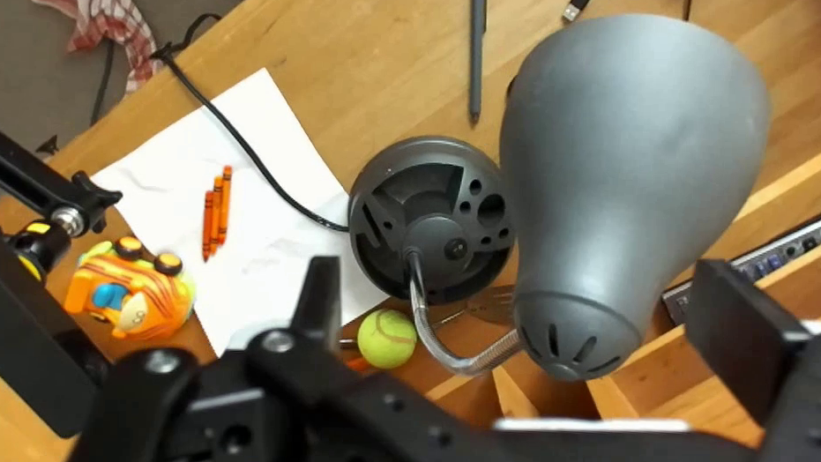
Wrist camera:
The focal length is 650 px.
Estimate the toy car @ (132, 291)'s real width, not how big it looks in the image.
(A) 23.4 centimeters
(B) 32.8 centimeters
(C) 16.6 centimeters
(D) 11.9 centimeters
(D) 11.9 centimeters
